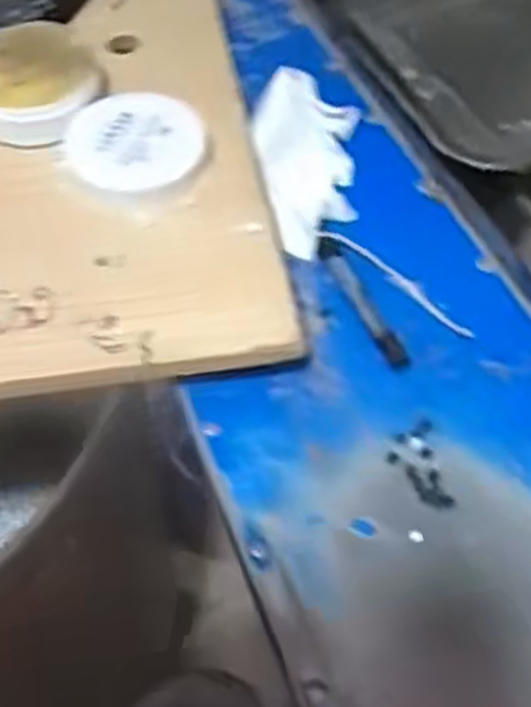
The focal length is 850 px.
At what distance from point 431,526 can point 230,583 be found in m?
0.631

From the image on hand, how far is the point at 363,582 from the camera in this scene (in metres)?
0.489

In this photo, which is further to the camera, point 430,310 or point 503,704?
point 430,310

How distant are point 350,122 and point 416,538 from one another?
1.188 feet

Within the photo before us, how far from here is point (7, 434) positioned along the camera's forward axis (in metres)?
1.037

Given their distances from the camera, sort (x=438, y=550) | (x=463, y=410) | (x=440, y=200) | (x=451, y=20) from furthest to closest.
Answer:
(x=451, y=20) → (x=440, y=200) → (x=463, y=410) → (x=438, y=550)

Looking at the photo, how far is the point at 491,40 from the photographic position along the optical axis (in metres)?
0.865

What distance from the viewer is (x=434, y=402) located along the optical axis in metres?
0.567

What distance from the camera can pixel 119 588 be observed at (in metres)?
1.105

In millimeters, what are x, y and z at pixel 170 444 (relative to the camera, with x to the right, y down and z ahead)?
(-119, 113, 1050)

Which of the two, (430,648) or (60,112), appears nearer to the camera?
(430,648)

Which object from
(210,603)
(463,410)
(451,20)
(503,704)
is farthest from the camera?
(210,603)

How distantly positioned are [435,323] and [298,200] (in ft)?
0.456

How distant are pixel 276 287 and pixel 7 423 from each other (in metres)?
0.591

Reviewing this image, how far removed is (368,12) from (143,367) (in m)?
0.415

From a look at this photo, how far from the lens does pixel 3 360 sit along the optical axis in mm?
519

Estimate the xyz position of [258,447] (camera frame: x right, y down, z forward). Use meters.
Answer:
(-0.006, 0.059, 0.538)

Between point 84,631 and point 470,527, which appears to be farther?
point 84,631

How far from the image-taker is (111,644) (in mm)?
1108

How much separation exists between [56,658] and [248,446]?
0.724m

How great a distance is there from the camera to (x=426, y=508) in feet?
1.716

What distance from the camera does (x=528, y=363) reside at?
58.8 cm

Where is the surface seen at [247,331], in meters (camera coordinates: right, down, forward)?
(-0.012, -0.014, 0.533)
